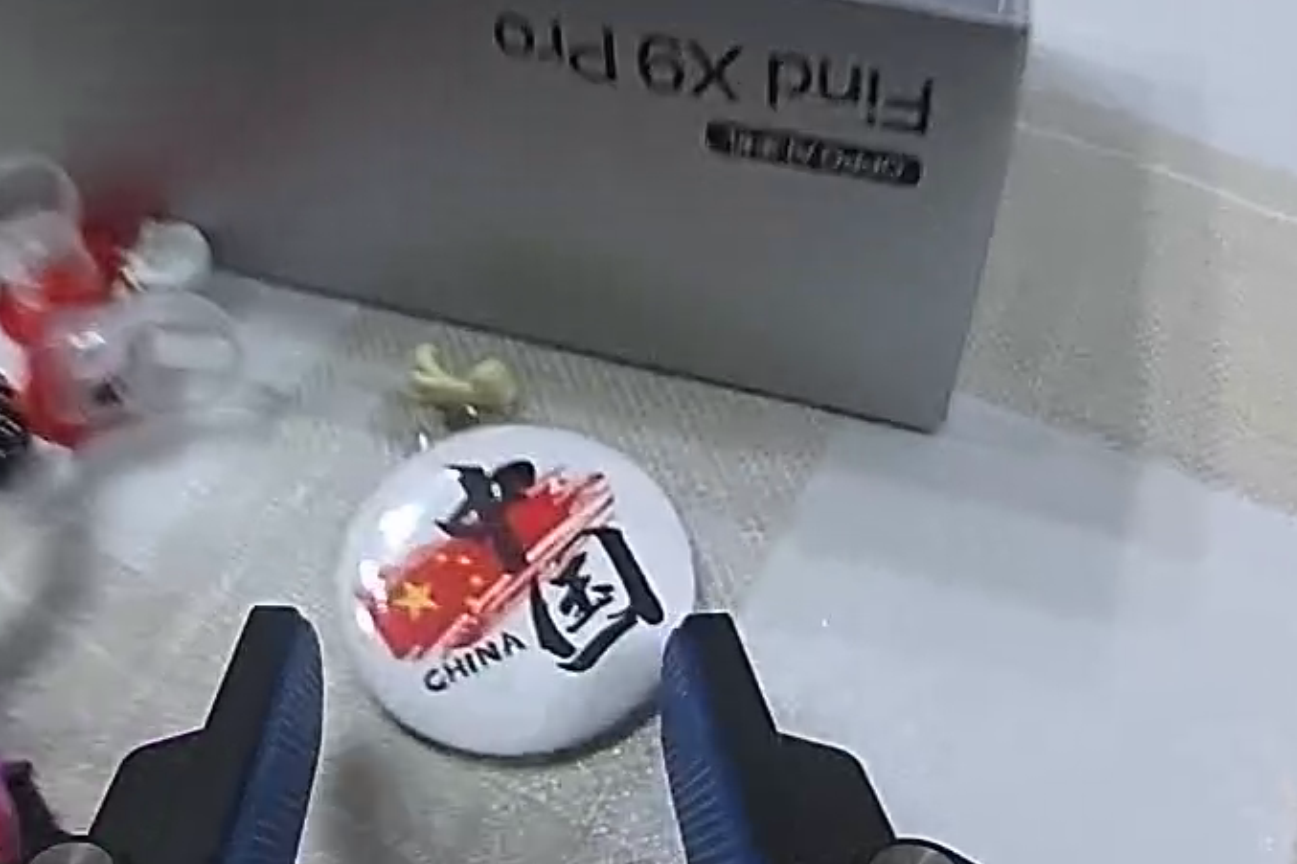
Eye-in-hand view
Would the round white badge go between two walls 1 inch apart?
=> No.
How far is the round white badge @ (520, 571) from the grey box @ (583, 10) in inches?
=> 2.5
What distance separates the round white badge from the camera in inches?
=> 5.3
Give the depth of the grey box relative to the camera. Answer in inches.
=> 4.7
